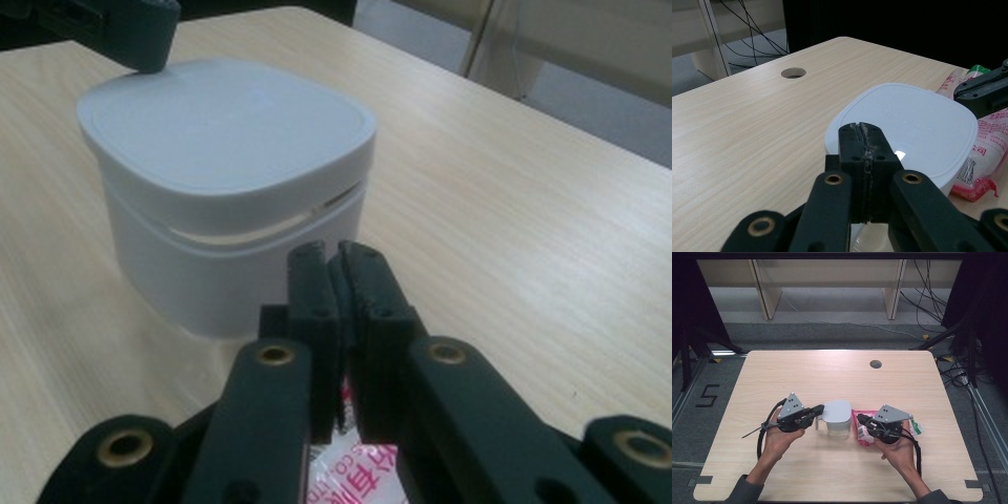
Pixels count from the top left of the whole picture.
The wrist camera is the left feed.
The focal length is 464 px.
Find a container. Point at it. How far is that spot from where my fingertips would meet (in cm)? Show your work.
Where the fingertips would meet: at (324, 276), depth ≈ 11.2 cm
Container: at (222, 154), depth ≈ 12.7 cm
Forward = object depth - fingertip depth = 12.7 - 11.2 = 1.5 cm
Right of the fingertips ≈ -2.7 cm
Down from the fingertips ≈ -3.3 cm
Straight-line distance = sqrt(forward^2 + right^2 + down^2) = sqrt(1.5^2 + (-2.7)^2 + (-3.3)^2) = 4.5 cm
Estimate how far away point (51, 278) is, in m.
0.24
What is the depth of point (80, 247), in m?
0.26
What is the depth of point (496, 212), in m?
0.32
